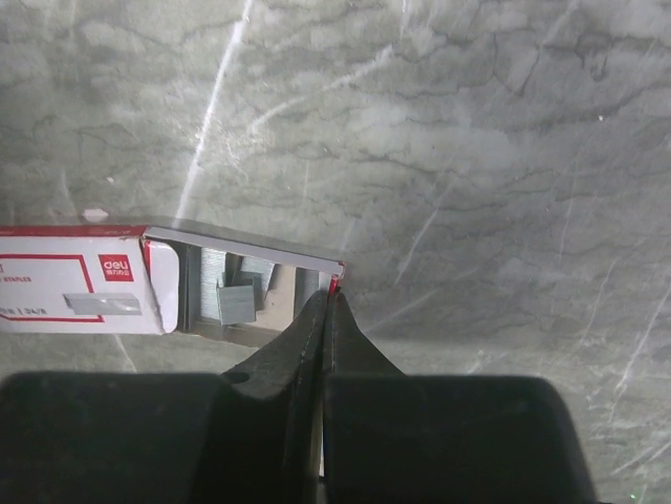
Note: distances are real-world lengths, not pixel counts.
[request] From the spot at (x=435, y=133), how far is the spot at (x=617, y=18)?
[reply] 5.3 centimetres
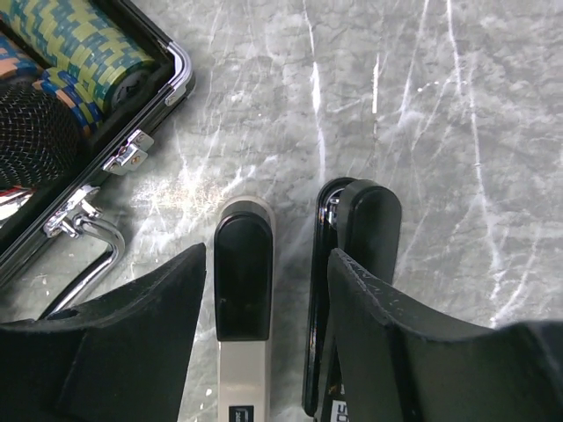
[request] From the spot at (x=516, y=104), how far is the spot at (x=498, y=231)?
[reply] 8.9 centimetres
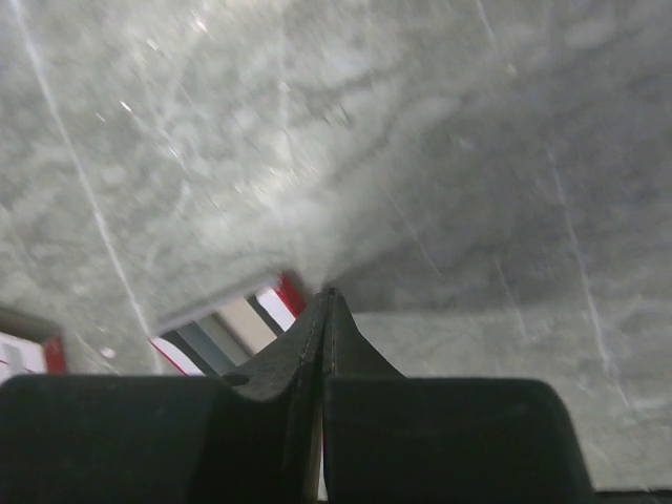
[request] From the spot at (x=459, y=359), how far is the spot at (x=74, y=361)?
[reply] 18.4 centimetres
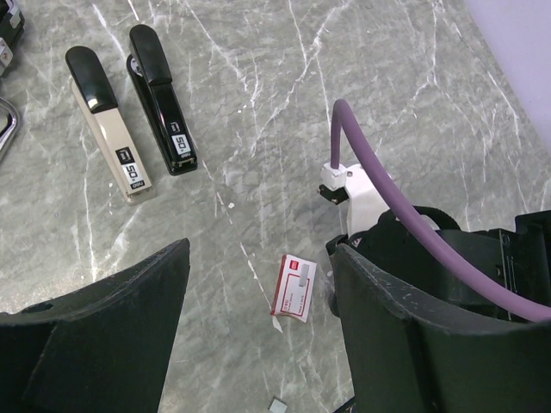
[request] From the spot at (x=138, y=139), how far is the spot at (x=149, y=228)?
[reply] 10.0 centimetres
